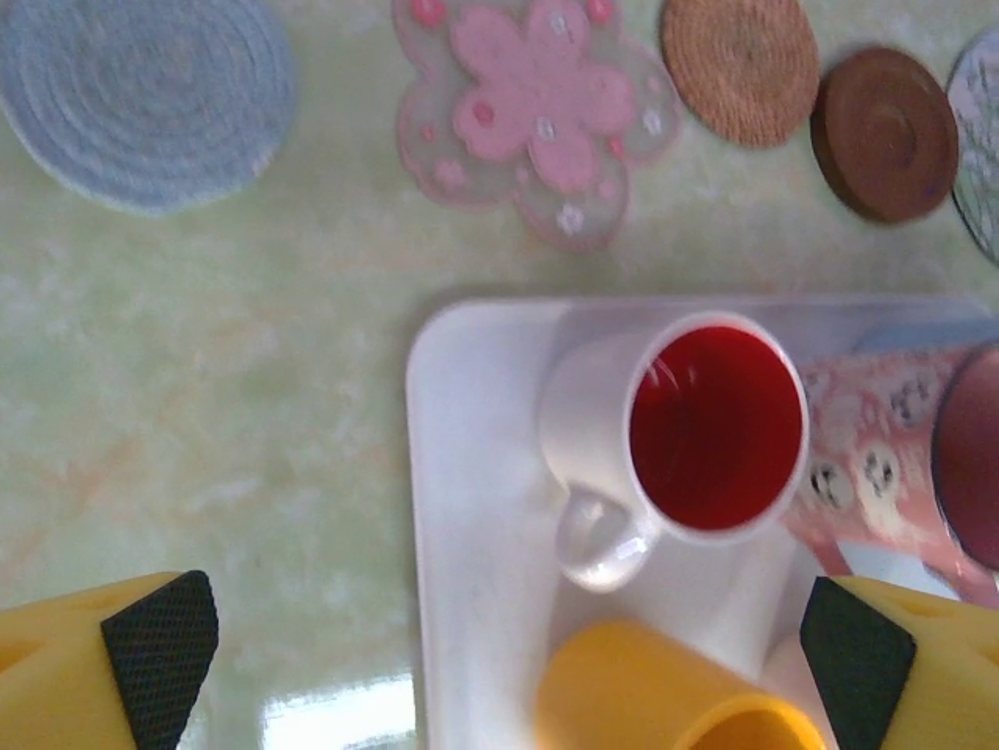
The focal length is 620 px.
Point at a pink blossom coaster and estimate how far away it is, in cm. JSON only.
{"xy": [533, 108], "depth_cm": 29.8}
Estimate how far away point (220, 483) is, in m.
0.24
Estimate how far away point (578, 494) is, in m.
0.26
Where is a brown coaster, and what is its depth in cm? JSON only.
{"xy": [740, 55], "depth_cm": 33.9}
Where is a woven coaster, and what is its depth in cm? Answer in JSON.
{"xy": [973, 92], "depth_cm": 40.5}
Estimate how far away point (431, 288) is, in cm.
27.8
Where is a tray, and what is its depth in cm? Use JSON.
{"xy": [497, 605], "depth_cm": 27.7}
